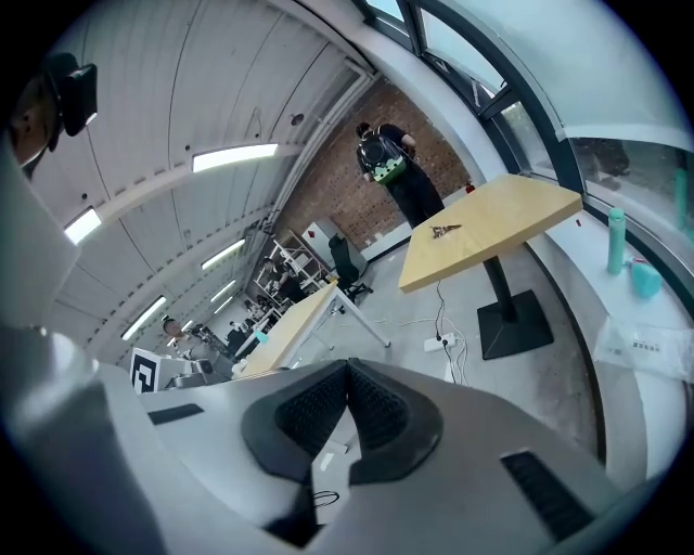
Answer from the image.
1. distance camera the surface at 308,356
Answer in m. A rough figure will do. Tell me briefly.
2.3 m from the camera.
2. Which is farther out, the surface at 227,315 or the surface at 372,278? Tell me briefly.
I think the surface at 227,315.
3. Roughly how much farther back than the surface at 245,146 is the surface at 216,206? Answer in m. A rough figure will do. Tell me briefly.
0.9 m.
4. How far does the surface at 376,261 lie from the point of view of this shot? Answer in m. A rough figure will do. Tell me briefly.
That's 3.4 m.
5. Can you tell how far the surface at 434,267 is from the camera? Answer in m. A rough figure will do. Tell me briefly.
It's about 0.5 m away.
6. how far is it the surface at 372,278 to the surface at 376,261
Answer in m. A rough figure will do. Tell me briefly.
0.6 m or so.
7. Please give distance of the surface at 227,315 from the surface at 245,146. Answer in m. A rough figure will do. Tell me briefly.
~5.2 m
